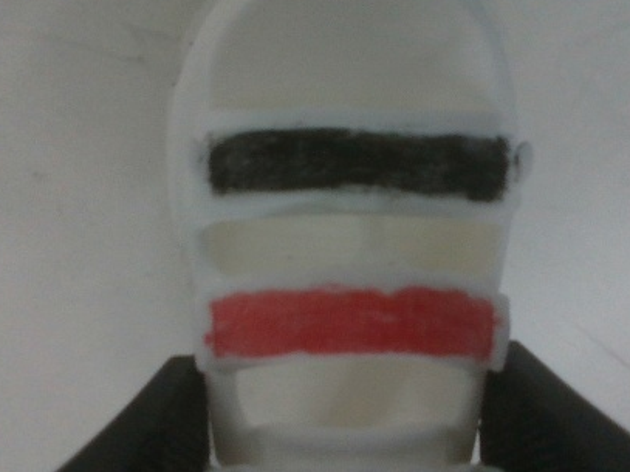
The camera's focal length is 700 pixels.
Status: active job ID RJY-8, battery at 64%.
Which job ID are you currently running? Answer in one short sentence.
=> The active job ID is RJY-8.
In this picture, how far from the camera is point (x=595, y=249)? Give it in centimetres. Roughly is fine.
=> 15 cm.
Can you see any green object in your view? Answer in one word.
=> No
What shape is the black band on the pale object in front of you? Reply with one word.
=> Rectangle
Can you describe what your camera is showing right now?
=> A pale, whitish object with a rounded far end lies between two dark gripper fingers at the bottom of the view. It has a black band and a red band across it, and the background is a plain light grey surface. The picture is somewhat blurry.
